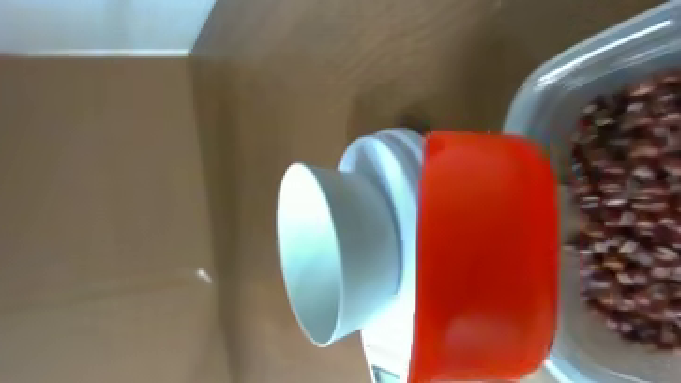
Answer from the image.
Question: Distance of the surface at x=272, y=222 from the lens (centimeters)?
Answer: 79.8 centimeters.

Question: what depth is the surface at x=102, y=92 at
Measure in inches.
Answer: 46.1 inches.

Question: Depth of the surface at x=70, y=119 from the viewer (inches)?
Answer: 45.2 inches.

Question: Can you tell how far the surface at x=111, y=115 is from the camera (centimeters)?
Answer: 117.1 centimeters.

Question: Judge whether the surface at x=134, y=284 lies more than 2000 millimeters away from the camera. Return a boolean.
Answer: False

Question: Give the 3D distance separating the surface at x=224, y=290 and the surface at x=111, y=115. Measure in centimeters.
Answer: 37.5 centimeters.

